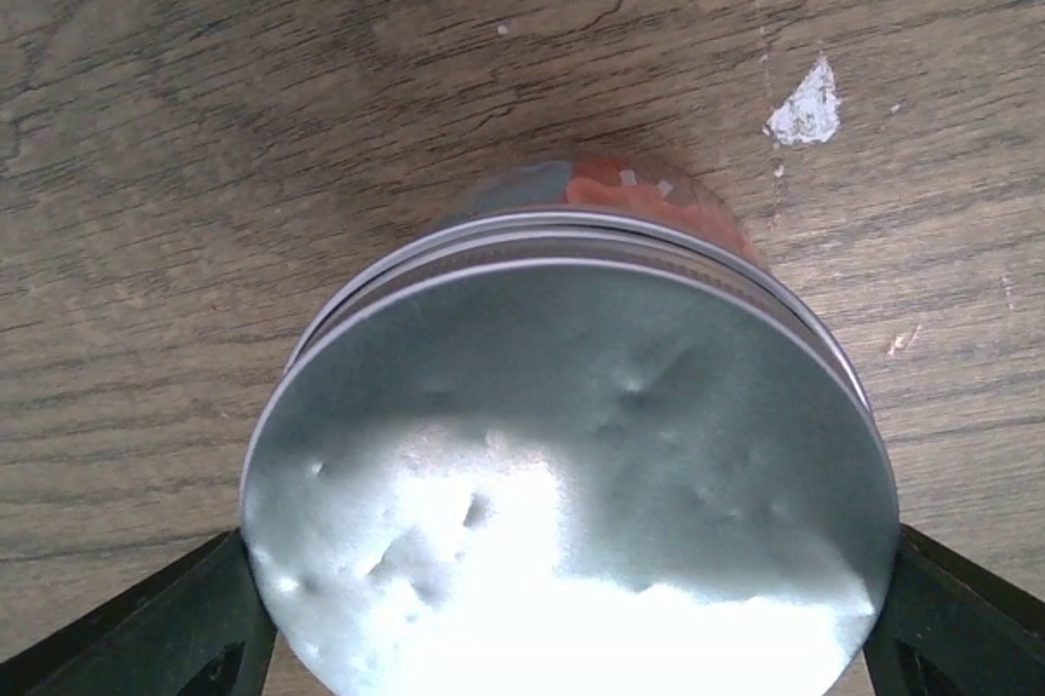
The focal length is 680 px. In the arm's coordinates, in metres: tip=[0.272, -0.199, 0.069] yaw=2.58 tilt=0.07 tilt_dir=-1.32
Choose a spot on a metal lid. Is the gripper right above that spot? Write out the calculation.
Metal lid: at (561, 486)
Spot straight below the gripper: (566, 566)
Gap right in the image ≈ -0.001 m
Gap up in the image ≈ 0.020 m
Image right, in the arm's axes = (cos(yaw), sin(yaw)) = (cos(2.58), sin(2.58)) = (-0.846, 0.533)
Image up, in the arm's axes = (-sin(yaw), cos(yaw)) = (-0.533, -0.846)
Move = gap right × image right + gap up × image up = -0.001 × (-0.846, 0.533) + 0.020 × (-0.533, -0.846) = (-0.010, -0.017) m
New position = tip + move = (0.272, -0.199) + (-0.010, -0.017) = (0.262, -0.216) m
Distance to move = √((-0.010)² + (-0.017)²) = 0.01972 m
Lined up (within 0.02 m)? 0.01972 < 0.02, so yes
